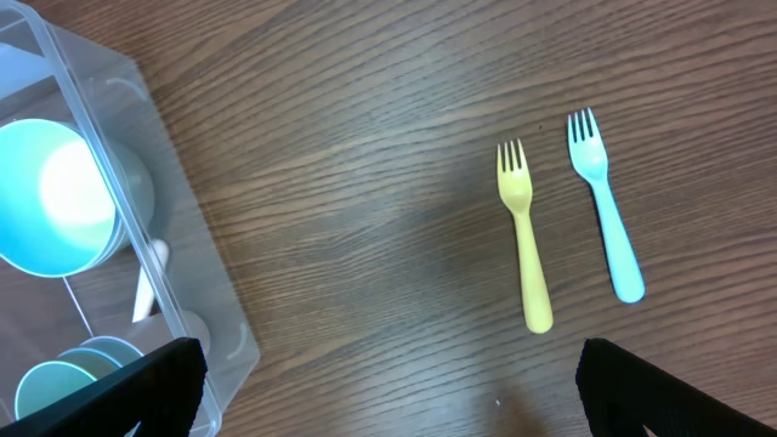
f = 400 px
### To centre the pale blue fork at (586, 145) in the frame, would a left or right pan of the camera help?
right

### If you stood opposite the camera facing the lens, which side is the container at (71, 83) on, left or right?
right

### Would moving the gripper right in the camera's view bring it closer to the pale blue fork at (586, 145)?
yes

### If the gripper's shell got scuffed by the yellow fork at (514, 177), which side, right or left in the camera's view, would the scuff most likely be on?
right

